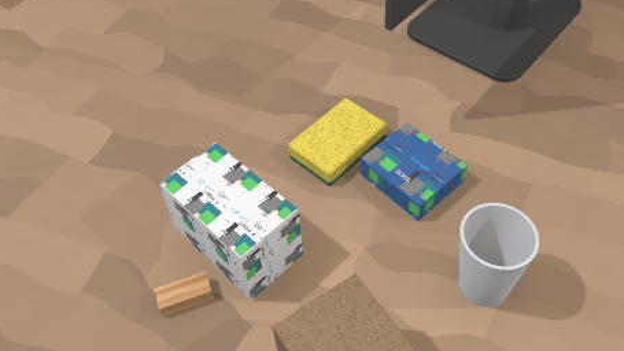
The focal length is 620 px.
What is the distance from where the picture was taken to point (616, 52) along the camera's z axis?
0.793 meters

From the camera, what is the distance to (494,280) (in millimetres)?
535

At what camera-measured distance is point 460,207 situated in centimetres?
65.9

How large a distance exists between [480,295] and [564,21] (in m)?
0.449

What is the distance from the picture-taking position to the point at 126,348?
586mm

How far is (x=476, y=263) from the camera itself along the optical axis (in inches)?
20.74

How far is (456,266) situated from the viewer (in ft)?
2.025

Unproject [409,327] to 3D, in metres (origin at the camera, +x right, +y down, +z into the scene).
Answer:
(0.091, 0.138, 0.583)

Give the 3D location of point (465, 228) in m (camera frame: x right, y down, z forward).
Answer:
(0.137, 0.046, 0.553)

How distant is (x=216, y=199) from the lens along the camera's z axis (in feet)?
1.912

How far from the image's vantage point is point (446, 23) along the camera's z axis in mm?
829
